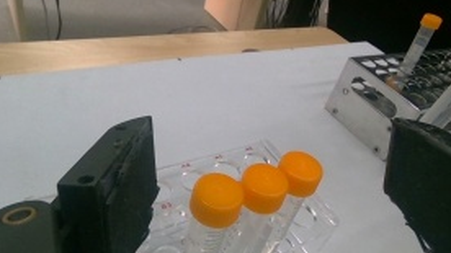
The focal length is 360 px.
What's the range from the camera to the orange cap at <216, 191>?
Answer:
0.141m.
gripper aperture needed for the orange cap at <216, 191>?
Answer:
0.019m.
